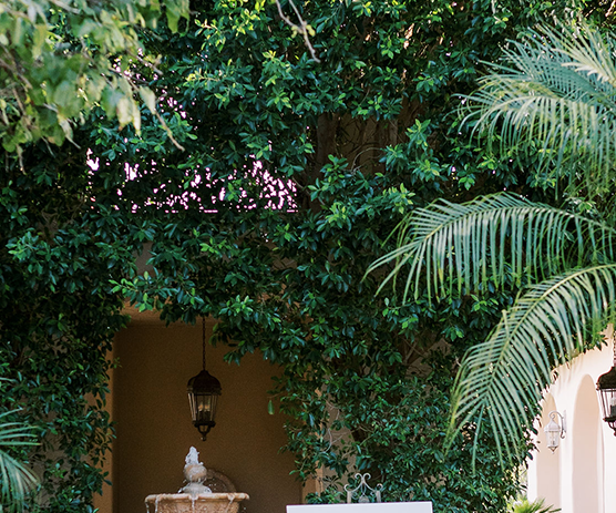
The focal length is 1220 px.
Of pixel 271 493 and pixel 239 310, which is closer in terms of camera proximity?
pixel 239 310

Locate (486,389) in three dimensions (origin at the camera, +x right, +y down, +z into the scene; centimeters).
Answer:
(82, 61, 561)

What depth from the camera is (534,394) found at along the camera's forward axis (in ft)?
20.9

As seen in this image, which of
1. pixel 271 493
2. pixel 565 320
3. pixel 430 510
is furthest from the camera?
pixel 271 493

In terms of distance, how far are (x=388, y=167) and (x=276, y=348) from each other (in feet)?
4.73

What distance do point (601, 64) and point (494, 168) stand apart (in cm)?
190

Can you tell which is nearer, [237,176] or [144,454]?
[237,176]

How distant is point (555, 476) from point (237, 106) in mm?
19319

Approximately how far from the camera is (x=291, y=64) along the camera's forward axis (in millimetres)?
8147

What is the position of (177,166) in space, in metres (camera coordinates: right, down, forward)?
(-0.86, -0.60, 8.15)

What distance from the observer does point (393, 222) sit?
803 centimetres

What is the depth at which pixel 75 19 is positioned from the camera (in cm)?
429

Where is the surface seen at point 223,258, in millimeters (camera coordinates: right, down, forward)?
(-569, 15, 8255)

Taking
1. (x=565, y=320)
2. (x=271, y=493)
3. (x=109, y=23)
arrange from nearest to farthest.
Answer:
(x=109, y=23)
(x=565, y=320)
(x=271, y=493)

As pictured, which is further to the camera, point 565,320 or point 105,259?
point 105,259

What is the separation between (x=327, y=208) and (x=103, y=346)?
199 cm

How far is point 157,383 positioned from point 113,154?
15.2 ft

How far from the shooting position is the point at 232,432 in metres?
12.1

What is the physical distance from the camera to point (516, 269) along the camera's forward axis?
628 cm

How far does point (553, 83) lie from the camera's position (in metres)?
6.50

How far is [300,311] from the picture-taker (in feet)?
27.4

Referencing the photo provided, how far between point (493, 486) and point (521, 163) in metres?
2.31

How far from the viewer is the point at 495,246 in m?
7.62
